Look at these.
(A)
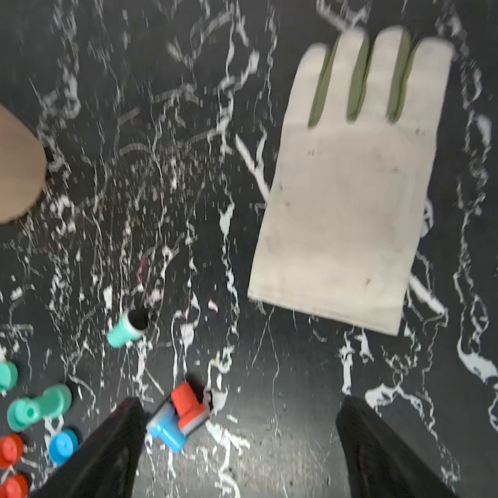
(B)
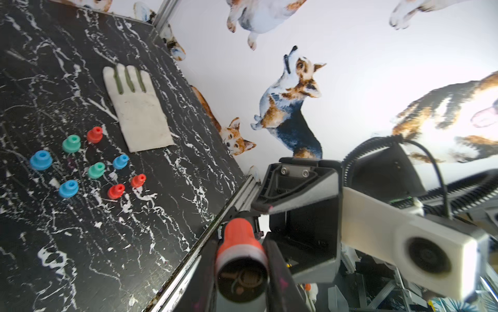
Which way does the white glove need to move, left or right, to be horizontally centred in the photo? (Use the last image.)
right
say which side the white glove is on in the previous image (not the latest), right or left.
right
